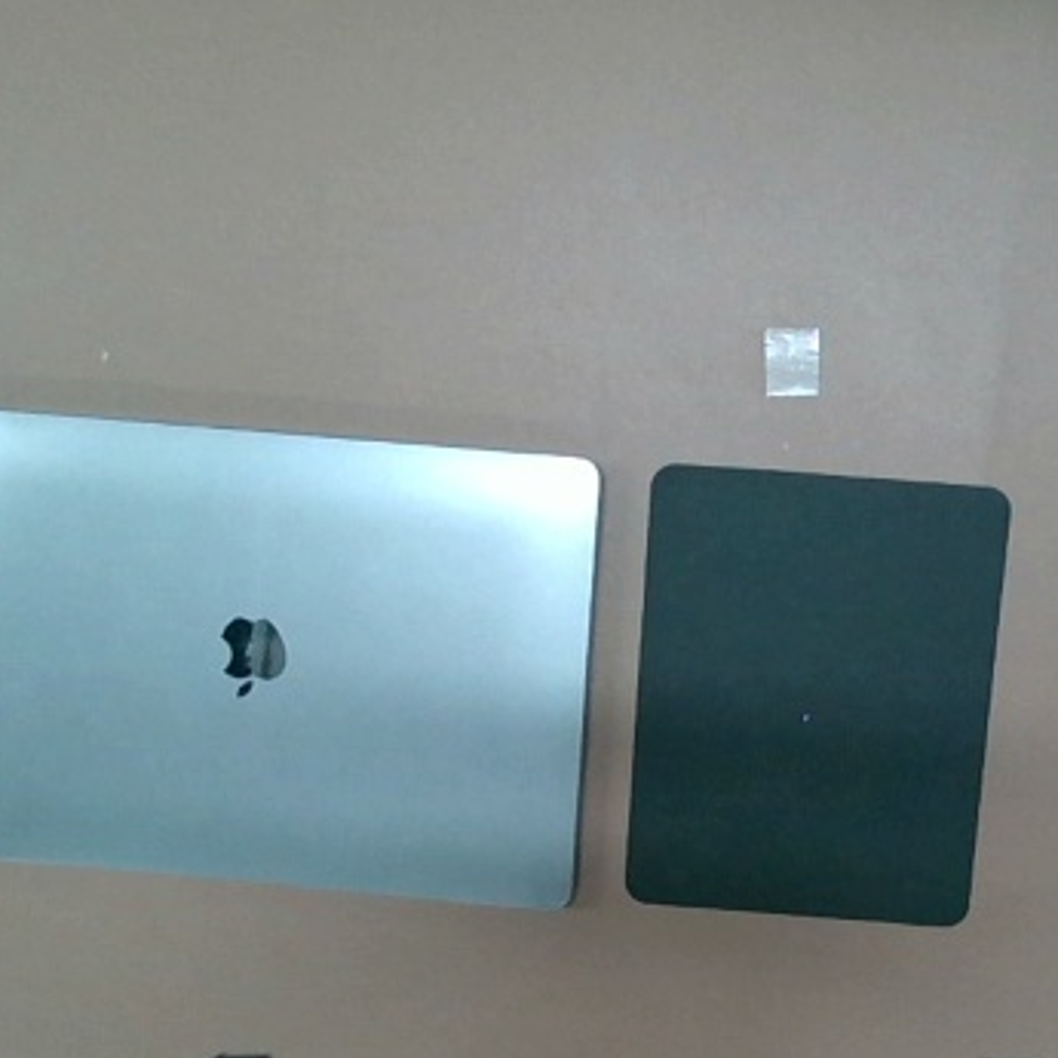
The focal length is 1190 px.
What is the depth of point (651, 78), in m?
0.519
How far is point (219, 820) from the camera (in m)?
0.559
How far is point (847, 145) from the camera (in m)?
0.521
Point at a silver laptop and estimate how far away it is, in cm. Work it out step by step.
Pixel: (246, 654)
Edges: (240, 877), (277, 434)
Apparent size = sqrt((277 - 240)^2 + (877 - 434)^2) = 445 px
True size: about 20.9 cm
Distance from the camera = focal length * true size / apparent size = 1190 * 20.9 / 445 = 55.9 cm
